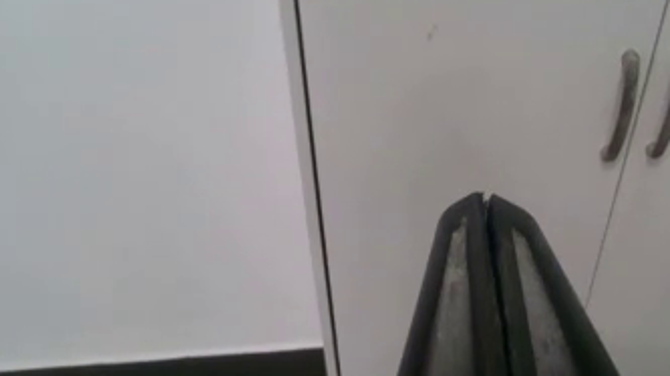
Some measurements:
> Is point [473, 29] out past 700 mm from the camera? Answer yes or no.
no
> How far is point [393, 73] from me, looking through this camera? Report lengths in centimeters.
~43.7 cm
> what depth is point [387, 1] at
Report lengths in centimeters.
~40.8 cm
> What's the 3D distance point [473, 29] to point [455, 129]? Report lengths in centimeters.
~7.5 cm
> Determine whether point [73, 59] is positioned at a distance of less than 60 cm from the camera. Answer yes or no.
no
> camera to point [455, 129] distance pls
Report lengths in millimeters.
~466 mm
